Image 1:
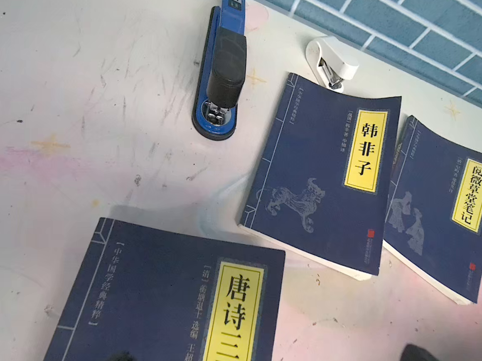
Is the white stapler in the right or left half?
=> right
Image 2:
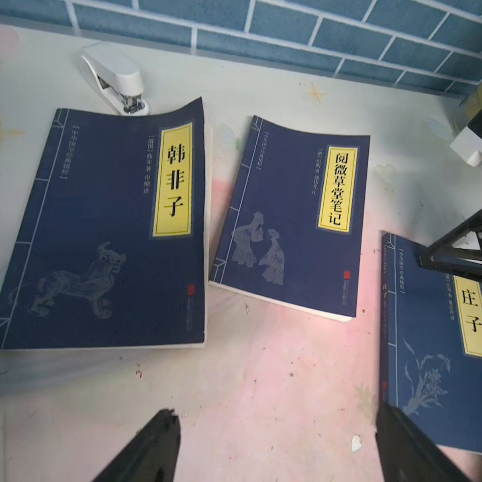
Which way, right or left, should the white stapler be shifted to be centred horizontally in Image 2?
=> right
